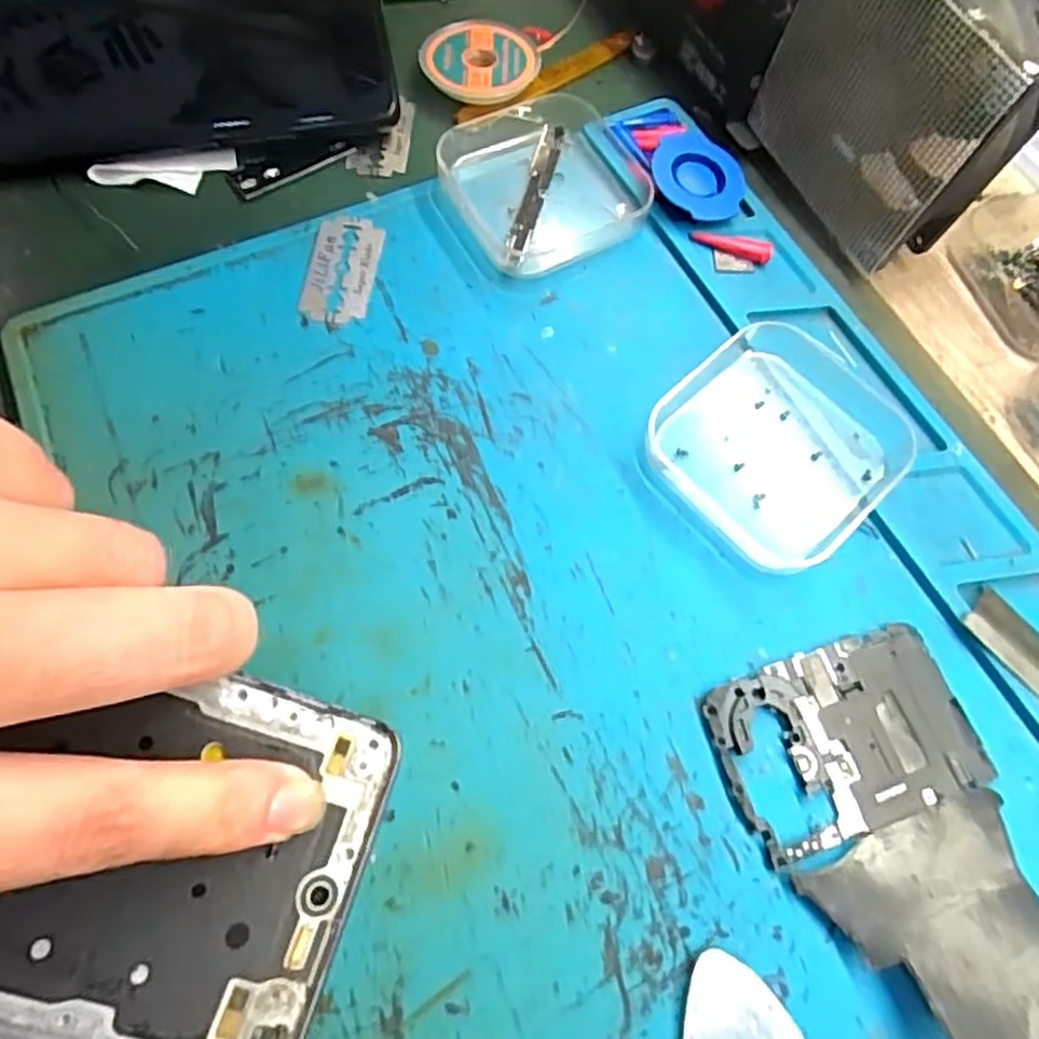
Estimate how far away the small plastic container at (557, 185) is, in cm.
26.2
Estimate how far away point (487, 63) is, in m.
0.28
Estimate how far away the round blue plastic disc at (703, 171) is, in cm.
26.2
